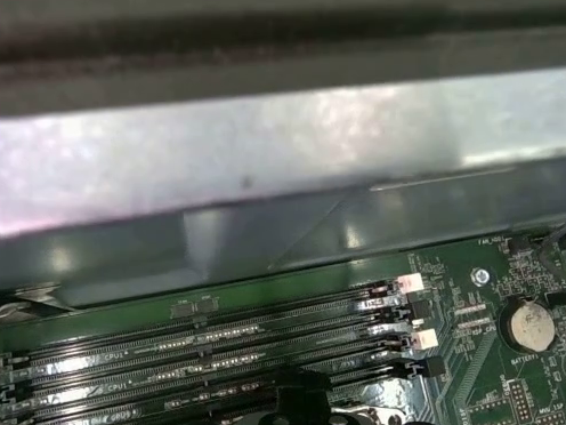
Has the spot at pixel (515,407) got more than 10 cm of space between it and the camera? True or false? Answer: True.
At what distance from the camera does the spot at pixel (379,318) appear in centimetres? Use a full sentence. Answer: The depth of the spot at pixel (379,318) is 17.9 cm.
whether the spot at pixel (495,210) is farther from the viewer than the spot at pixel (463,309)
True or false? Answer: False.
In this picture, how far from the camera is the spot at pixel (455,330) in centimetres? Use a full sentence. Answer: The spot at pixel (455,330) appears at a camera distance of 18.8 cm.
